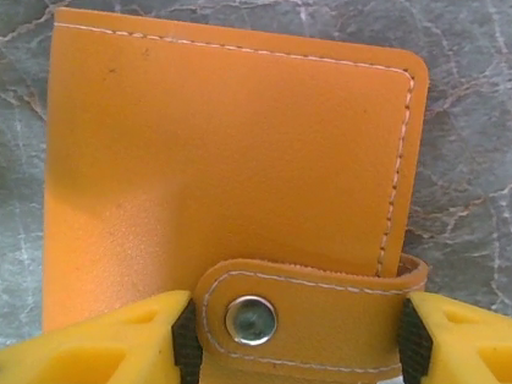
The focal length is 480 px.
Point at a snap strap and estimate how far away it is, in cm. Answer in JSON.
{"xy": [321, 324], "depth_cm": 8.6}
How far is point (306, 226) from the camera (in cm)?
8.7
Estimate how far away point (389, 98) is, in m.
0.08
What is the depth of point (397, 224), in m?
0.09
